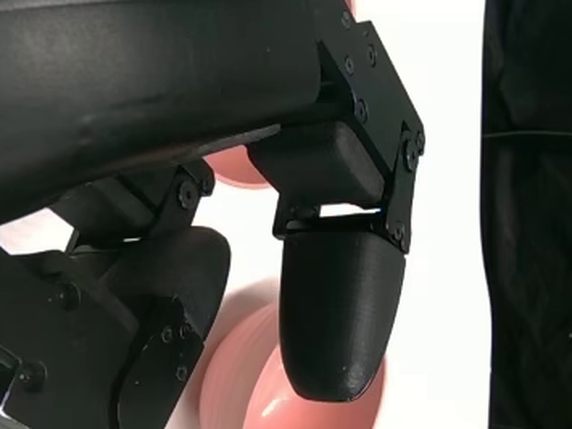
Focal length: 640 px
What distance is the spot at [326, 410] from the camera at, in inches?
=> 14.3 in
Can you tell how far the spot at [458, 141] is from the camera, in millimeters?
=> 523 mm
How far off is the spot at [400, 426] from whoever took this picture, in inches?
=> 20.6 in
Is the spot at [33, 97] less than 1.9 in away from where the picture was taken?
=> no
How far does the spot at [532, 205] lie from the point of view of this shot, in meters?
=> 0.940 m
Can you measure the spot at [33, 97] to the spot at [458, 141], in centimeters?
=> 49.2 cm
